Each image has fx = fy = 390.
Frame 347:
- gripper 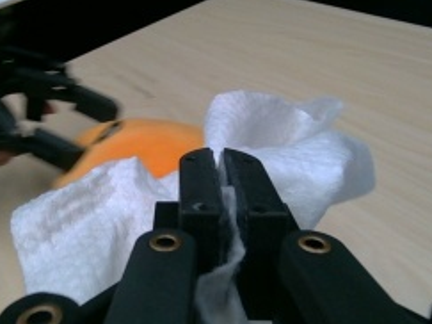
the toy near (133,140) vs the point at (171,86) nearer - the toy near (133,140)
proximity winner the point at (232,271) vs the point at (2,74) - the point at (232,271)
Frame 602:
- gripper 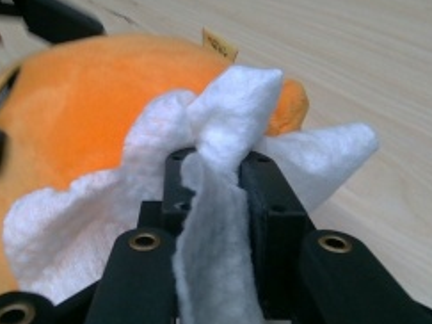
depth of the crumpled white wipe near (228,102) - 10 cm
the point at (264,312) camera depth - 8 cm
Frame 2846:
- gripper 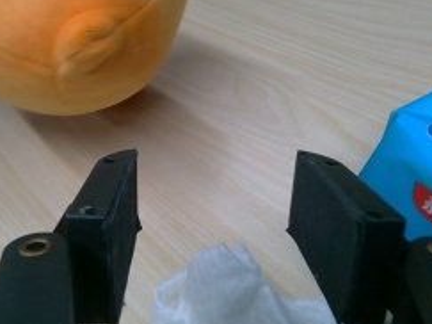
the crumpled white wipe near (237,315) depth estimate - 12 cm
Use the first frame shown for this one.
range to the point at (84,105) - 30 cm
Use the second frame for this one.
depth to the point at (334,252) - 7 cm
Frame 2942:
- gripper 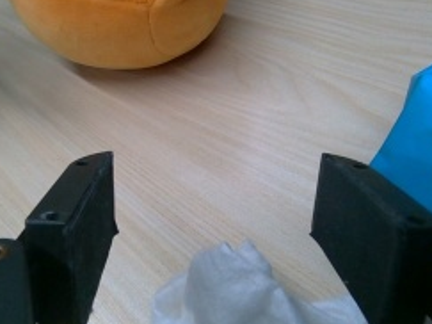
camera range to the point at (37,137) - 23 cm
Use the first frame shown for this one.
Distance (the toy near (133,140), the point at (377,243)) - 19 cm
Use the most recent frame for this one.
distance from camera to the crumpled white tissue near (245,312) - 11 cm
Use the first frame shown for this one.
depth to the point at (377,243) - 29 cm
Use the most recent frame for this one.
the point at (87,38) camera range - 21 cm
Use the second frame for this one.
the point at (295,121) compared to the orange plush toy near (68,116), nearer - the orange plush toy near (68,116)
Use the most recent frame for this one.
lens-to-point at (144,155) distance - 20 cm
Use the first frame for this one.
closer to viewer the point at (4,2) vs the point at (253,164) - the point at (253,164)
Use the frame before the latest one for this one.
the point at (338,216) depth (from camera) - 8 cm
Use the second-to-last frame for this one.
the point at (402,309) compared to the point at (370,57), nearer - the point at (402,309)
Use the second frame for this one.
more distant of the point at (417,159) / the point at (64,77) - the point at (417,159)
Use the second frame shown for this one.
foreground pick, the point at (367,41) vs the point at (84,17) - the point at (84,17)
